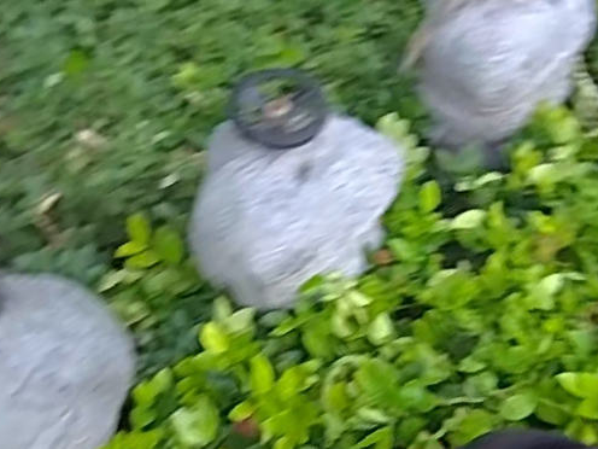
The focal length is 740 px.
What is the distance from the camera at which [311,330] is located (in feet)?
3.36

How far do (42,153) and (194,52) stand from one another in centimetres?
37.8

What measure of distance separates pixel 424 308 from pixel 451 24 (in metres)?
0.48

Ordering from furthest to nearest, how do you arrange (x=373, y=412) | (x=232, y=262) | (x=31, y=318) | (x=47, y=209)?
(x=47, y=209) → (x=232, y=262) → (x=373, y=412) → (x=31, y=318)

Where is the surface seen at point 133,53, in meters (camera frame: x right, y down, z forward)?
(-0.322, -0.332, 1.459)

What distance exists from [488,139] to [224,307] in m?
0.53

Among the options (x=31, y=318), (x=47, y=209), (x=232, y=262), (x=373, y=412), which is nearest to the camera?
(x=31, y=318)

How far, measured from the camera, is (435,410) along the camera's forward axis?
0.93 metres

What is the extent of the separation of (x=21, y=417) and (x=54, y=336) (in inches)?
3.47

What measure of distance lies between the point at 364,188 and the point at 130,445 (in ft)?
1.48

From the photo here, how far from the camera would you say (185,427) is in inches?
37.79

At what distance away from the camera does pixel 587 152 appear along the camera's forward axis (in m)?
1.21

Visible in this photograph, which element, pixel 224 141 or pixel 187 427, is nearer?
pixel 187 427

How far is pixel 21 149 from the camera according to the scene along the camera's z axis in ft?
4.20

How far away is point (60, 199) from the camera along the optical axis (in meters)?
1.22

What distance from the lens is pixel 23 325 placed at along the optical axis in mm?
815

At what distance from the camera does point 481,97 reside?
3.900ft

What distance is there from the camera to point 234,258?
1.00 m

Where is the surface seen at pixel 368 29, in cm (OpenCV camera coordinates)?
(14.6, -40.9, 155.2)

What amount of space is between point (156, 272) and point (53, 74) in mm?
491

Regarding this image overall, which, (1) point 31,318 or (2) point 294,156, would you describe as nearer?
(1) point 31,318

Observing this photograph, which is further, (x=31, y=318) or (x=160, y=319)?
(x=160, y=319)

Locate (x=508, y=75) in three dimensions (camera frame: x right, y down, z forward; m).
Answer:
(0.333, -0.237, 1.165)
